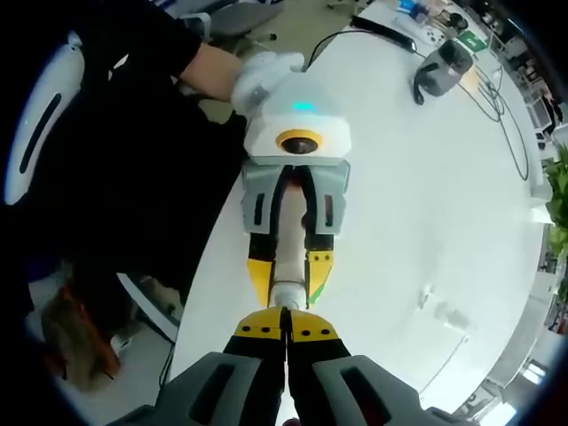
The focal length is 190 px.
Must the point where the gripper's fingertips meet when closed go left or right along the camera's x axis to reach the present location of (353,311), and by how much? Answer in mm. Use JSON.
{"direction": "right", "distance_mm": 76}

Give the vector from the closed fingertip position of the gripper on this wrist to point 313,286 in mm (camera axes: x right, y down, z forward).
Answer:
(7, 0, 21)

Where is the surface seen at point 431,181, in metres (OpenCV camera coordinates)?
(0.223, -0.061, 0.237)

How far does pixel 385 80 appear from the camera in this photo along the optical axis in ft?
0.782

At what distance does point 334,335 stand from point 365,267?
0.586ft

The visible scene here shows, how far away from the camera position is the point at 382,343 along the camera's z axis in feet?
0.772

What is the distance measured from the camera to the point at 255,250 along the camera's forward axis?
0.504 feet

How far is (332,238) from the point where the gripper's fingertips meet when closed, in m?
0.052

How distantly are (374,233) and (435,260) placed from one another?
132 millimetres

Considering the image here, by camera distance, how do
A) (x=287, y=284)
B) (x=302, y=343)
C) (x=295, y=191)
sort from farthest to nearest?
(x=295, y=191) > (x=287, y=284) > (x=302, y=343)

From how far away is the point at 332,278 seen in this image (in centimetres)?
23.6

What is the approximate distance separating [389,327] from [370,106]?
35.0 cm

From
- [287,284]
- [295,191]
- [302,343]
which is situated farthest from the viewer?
[295,191]

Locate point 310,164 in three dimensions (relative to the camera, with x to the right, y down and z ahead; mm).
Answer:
(15, -46, 153)

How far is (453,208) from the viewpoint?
238 millimetres

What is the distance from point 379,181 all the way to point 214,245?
0.240 metres

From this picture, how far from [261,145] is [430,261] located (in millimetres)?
294

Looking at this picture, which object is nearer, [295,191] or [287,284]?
[287,284]

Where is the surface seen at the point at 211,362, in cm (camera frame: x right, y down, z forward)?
(-3.0, 5.3, 5.0)

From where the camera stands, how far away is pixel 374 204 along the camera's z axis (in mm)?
237

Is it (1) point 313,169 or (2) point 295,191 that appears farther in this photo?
(2) point 295,191

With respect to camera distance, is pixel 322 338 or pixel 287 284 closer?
pixel 322 338

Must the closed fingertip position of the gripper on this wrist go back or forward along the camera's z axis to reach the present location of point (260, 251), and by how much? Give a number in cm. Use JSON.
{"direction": "forward", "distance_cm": 2.6}

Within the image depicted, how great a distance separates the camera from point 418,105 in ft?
0.782

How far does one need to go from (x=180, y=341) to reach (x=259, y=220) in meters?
0.281

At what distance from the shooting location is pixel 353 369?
49 mm

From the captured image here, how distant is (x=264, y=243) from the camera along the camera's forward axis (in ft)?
0.504
